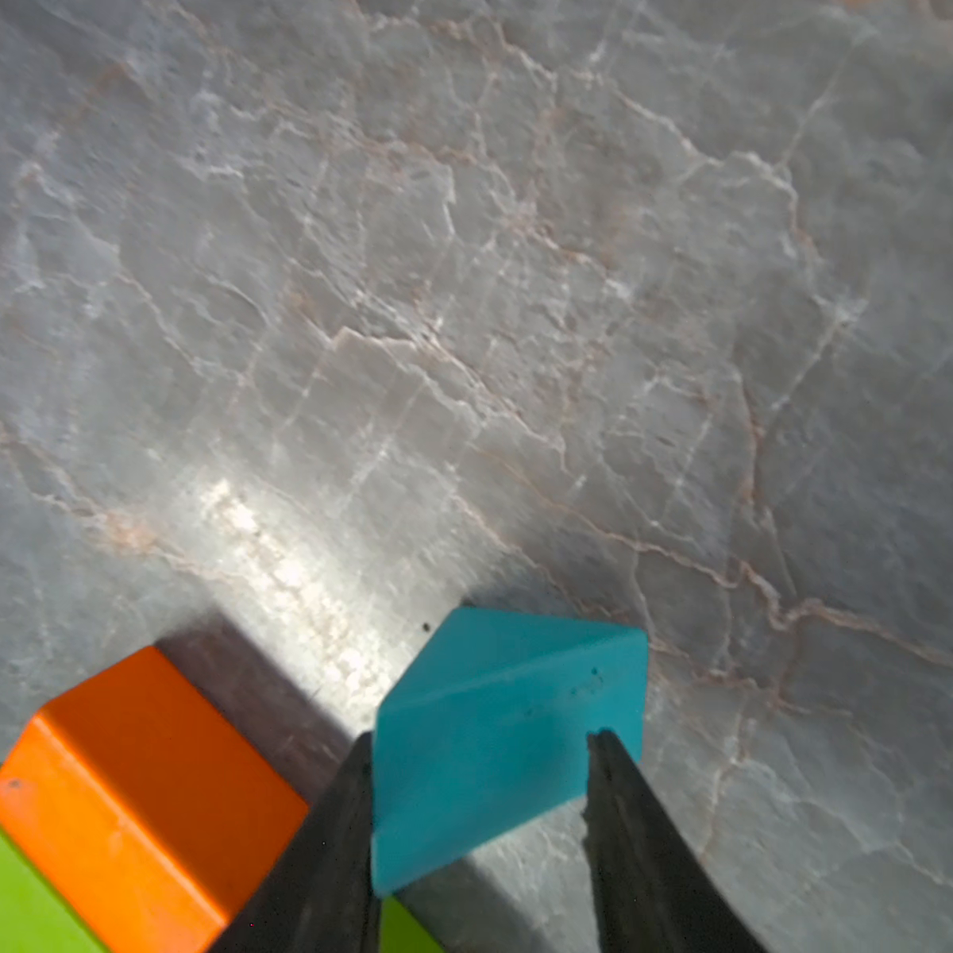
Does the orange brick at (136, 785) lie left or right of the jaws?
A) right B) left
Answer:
B
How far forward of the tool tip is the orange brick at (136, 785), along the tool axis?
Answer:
0.008 m
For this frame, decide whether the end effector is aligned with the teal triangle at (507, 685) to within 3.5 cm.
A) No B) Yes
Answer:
B
